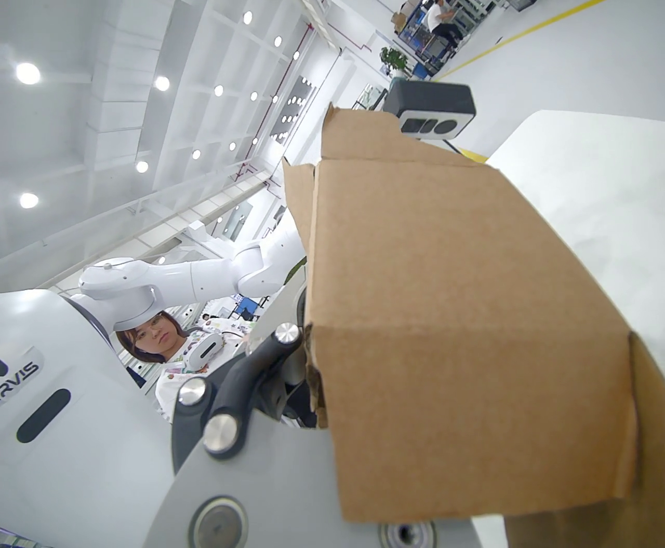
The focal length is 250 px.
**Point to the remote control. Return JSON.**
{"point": null}

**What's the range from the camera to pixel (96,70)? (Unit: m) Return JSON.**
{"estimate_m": 2.9}

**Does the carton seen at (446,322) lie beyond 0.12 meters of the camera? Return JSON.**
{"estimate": false}

